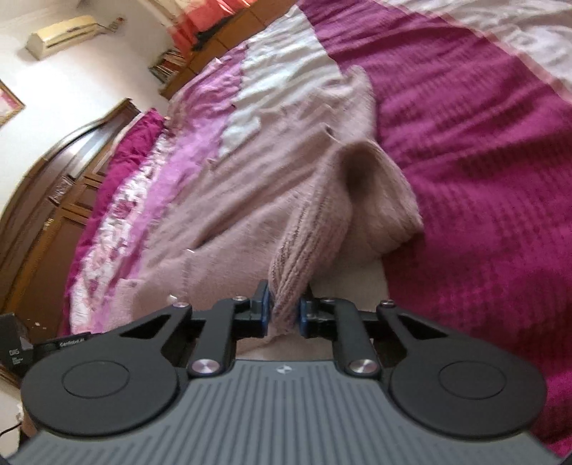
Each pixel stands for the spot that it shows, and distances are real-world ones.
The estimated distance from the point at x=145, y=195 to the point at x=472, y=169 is 954 mm.
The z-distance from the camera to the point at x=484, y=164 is 127 mm.
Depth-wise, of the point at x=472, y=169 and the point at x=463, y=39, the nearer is the point at x=472, y=169.
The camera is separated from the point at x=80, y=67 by 1440 mm.
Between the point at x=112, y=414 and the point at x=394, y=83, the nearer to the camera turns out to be the point at x=112, y=414.
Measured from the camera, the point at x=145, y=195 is 859 mm away.
